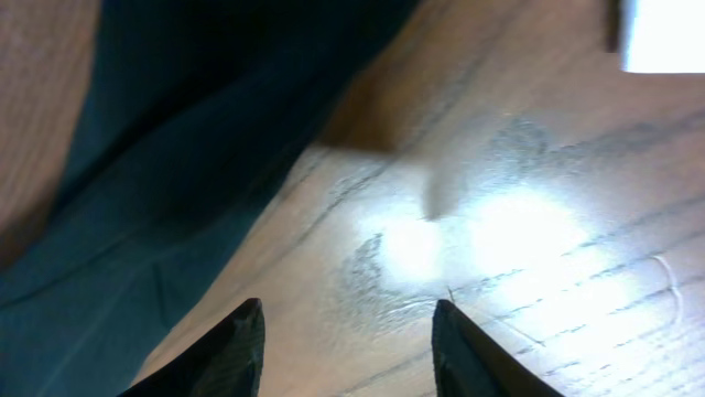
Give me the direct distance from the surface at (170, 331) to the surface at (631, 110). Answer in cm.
18.8cm
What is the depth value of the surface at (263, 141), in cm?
11.4cm
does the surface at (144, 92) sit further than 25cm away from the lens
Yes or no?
No
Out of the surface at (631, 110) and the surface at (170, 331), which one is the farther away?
The surface at (170, 331)
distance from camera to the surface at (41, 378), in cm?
17.0cm
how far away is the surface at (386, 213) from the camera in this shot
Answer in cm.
12.0cm
